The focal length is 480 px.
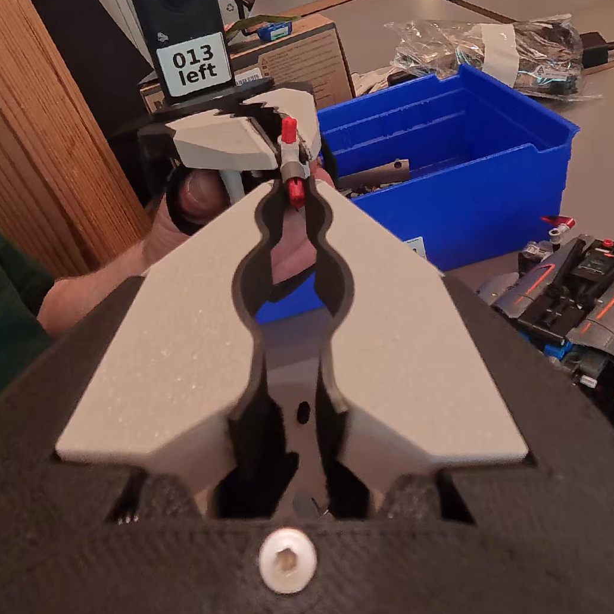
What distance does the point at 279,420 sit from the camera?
1.153ft

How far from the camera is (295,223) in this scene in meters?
0.251

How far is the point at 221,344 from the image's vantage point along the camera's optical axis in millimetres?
81

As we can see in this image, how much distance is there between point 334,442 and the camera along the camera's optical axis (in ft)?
0.269

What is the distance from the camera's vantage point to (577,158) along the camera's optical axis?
477 millimetres

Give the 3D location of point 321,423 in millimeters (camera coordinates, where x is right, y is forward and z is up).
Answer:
(9, 327, -69)

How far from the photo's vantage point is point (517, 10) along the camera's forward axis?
0.894 meters

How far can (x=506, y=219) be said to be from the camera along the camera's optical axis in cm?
37.7

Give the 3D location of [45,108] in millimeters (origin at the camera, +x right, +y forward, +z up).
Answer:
(-331, 562, 256)

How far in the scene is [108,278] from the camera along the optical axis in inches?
14.12

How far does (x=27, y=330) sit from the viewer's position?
0.333 meters
